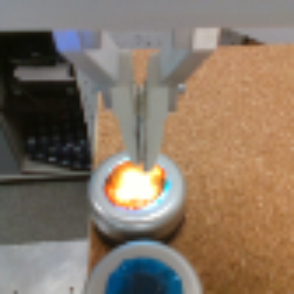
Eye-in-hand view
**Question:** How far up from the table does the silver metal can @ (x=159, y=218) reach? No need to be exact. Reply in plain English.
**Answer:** The silver metal can @ (x=159, y=218) rises 4 centimetres from the table.

